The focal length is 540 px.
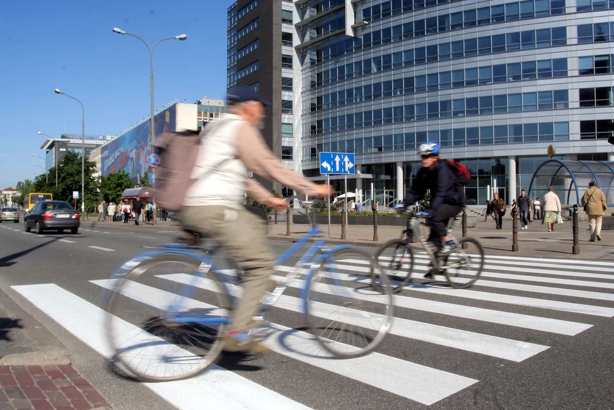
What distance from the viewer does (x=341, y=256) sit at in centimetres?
420

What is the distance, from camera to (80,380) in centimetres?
364

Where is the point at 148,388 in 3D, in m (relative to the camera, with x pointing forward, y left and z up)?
(3.59, 1.05, -1.21)

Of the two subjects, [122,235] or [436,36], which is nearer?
[122,235]

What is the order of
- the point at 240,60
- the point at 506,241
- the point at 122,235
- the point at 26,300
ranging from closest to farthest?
the point at 26,300, the point at 506,241, the point at 122,235, the point at 240,60

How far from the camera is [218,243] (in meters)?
3.51

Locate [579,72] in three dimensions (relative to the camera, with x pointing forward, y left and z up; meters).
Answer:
(46.09, -23.11, 11.26)

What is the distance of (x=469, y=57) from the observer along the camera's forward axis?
5003 cm

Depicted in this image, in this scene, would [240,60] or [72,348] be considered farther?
[240,60]

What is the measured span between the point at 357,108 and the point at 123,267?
57.0 metres

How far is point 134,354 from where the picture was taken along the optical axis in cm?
362

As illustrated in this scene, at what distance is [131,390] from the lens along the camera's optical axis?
3541 millimetres

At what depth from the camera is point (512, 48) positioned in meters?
48.3

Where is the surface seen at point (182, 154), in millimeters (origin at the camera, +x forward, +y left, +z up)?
(3424, 784, 317)

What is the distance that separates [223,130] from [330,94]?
198 ft

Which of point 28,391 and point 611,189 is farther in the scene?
point 611,189

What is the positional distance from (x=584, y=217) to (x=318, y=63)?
137 feet

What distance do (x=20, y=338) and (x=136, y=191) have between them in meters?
58.6

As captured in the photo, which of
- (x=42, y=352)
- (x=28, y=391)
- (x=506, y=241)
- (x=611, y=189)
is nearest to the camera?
(x=28, y=391)

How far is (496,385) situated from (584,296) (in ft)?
13.1

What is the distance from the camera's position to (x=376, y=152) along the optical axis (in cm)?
5741

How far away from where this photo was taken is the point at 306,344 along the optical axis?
438cm

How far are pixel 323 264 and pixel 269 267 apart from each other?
0.62 m
